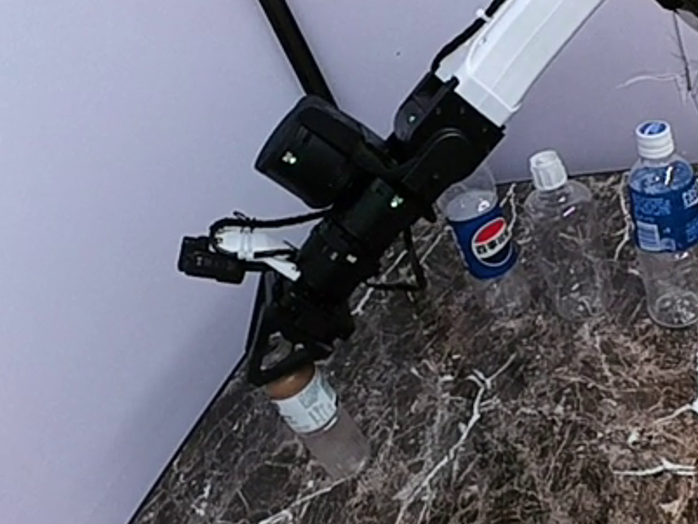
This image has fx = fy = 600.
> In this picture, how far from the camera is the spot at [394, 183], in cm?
43.3 cm
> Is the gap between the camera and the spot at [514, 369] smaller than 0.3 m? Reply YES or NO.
NO
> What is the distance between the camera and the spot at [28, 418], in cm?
59.7 cm
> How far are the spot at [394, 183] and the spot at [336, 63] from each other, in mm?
642 mm
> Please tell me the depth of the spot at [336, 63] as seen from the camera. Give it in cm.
100.4 cm
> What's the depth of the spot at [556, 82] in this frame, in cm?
84.0 cm
